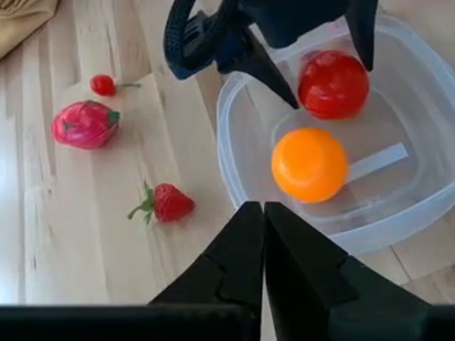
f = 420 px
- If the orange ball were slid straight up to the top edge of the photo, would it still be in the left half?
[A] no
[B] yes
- [A] no
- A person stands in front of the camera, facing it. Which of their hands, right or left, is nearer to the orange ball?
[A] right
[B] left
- [B] left
